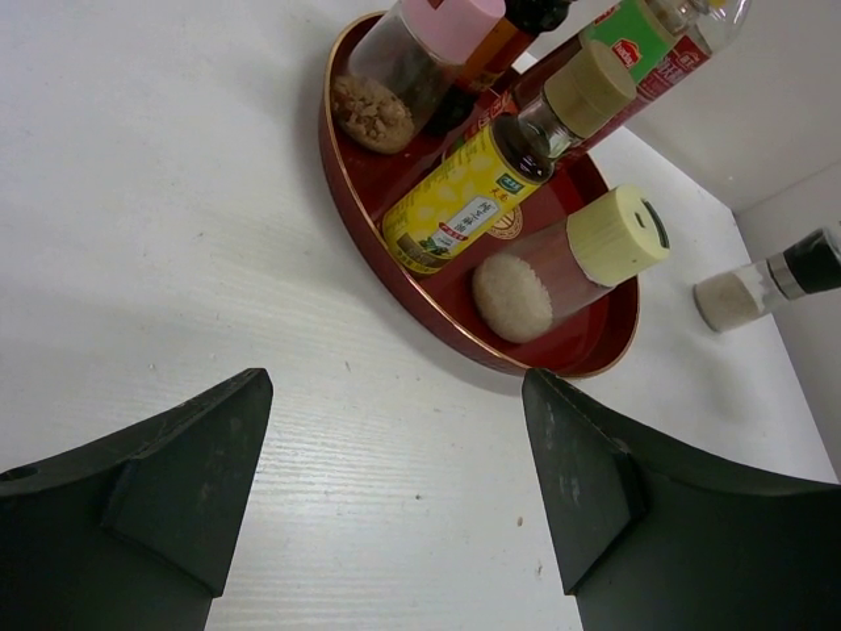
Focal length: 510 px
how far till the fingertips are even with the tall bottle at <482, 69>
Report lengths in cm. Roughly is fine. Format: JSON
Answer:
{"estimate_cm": 26}
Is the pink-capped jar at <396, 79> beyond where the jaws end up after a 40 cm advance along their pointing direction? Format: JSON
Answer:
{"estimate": false}
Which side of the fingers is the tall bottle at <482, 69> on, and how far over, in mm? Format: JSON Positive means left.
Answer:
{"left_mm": -52}
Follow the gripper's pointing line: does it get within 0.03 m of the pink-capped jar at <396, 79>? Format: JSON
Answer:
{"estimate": true}
